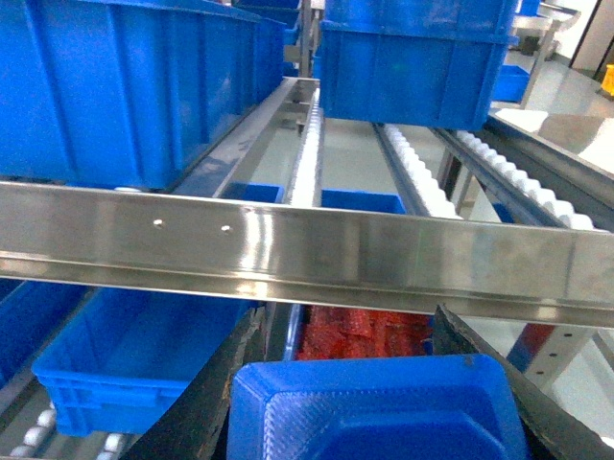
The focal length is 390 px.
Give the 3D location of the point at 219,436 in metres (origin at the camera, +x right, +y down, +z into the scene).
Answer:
(-0.015, 0.031, 0.060)

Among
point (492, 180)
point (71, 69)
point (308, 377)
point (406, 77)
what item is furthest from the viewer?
point (406, 77)

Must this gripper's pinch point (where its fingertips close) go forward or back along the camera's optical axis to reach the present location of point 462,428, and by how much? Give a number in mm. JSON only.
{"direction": "back", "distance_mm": 34}

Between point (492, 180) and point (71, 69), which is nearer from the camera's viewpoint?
point (71, 69)

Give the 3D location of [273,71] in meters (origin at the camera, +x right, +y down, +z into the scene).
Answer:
(-0.098, -0.398, 0.908)

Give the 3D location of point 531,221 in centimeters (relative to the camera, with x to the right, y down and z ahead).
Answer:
(25.1, -2.1, 45.0)

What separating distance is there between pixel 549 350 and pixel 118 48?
667mm

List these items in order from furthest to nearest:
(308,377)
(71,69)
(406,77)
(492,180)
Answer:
(406,77) → (492,180) → (71,69) → (308,377)

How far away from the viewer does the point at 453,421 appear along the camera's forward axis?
0.213 ft

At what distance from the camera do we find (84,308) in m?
0.75

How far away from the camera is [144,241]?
328 millimetres

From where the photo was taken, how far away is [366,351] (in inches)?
33.06

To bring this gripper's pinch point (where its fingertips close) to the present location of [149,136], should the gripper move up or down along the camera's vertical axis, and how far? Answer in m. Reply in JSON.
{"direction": "up", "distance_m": 0.116}

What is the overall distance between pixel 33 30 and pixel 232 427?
359 mm

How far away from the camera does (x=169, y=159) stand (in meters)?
0.38

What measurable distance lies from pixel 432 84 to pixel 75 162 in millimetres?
609

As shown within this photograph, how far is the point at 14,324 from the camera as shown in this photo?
0.78 meters

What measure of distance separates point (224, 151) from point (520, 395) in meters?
0.46

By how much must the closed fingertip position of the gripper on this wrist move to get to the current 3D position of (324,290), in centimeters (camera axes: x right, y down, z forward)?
(0.0, 2.3, 25.0)

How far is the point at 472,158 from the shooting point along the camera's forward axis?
65.5 cm

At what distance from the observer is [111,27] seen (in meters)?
0.29

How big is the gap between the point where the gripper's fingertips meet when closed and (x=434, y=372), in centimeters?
3.1

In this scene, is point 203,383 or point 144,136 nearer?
point 203,383

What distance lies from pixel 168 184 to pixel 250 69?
390 millimetres

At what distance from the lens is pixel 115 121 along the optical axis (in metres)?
0.34

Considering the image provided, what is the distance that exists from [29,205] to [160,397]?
426mm

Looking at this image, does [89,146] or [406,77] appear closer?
[89,146]
